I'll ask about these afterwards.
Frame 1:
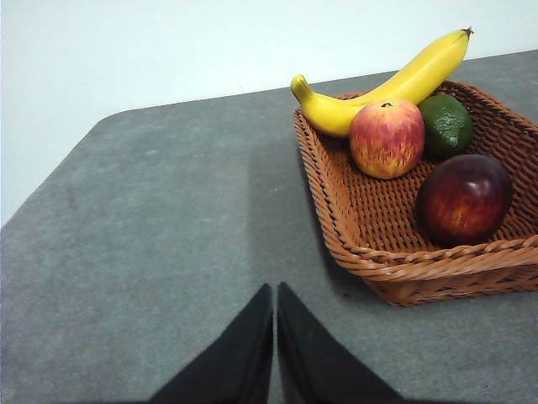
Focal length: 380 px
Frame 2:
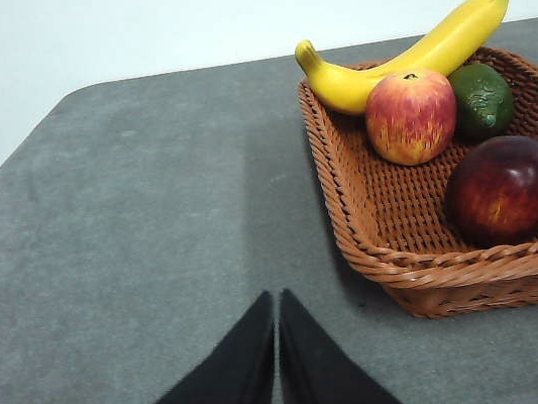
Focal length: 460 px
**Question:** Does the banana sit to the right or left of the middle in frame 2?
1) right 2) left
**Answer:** 1

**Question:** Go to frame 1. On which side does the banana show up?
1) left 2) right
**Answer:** 2

